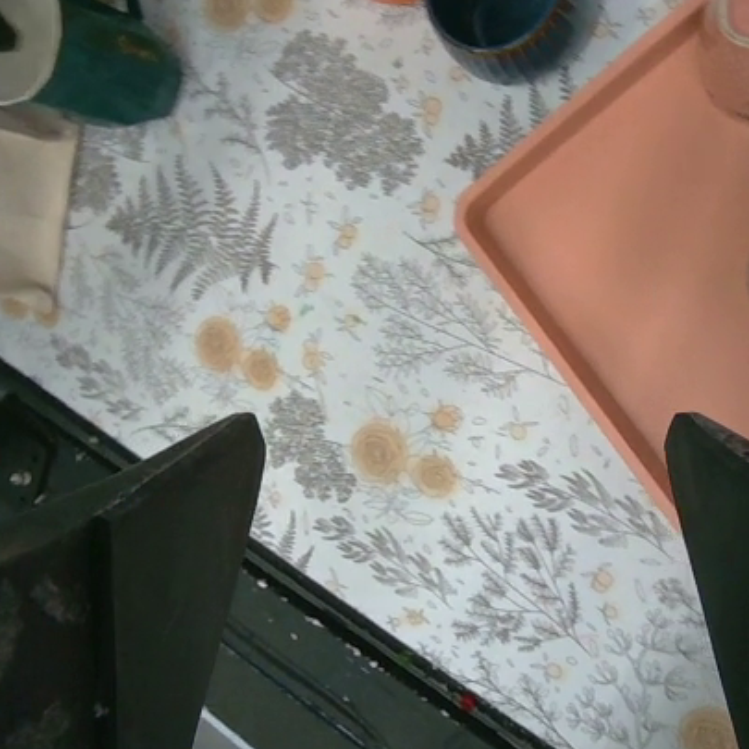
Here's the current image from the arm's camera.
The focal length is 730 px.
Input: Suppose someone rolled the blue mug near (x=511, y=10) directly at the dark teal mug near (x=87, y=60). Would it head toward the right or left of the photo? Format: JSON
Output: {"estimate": "left"}
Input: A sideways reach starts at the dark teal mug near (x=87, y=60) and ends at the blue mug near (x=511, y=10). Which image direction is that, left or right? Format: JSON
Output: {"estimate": "right"}
